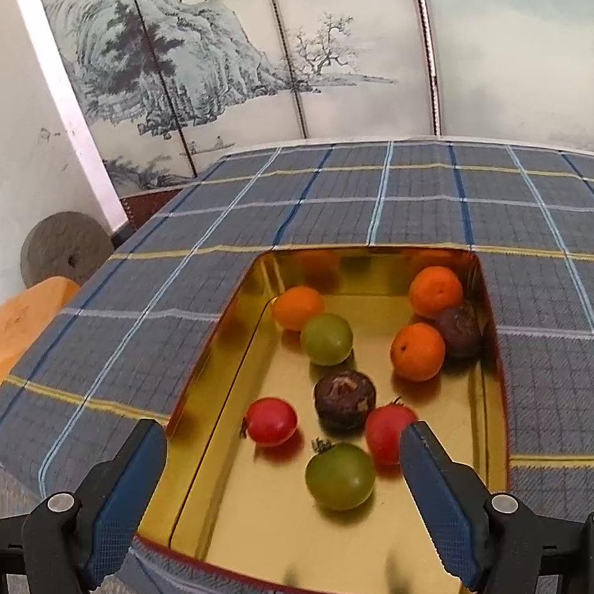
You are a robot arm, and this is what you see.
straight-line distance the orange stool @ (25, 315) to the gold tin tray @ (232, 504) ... 32.0in
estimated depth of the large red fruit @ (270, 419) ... 8.5in
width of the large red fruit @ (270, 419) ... 1.2in
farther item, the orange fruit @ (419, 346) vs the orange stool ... The orange stool
